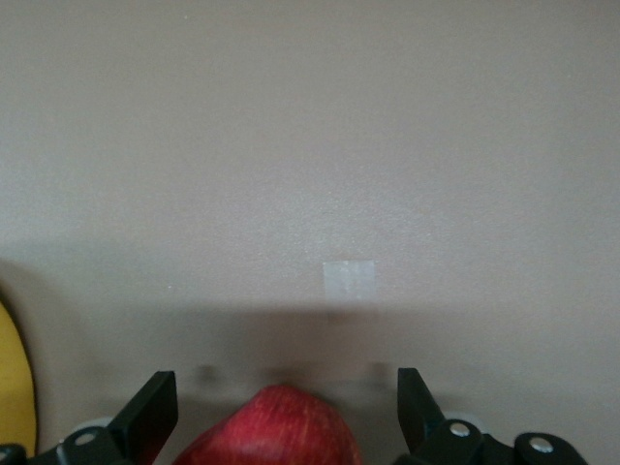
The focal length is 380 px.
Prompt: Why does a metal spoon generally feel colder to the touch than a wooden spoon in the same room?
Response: Metal conducts heat away from the hand more quickly than wood does.

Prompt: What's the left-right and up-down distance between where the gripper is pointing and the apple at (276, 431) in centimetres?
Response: Left 0.2 cm / down 0.3 cm.

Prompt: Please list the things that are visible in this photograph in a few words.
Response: Red apple, yellow object, black gripper jaws, pale patch, plain surface

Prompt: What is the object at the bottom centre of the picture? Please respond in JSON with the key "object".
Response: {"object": "apple"}

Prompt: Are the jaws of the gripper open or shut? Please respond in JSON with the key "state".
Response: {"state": "open"}

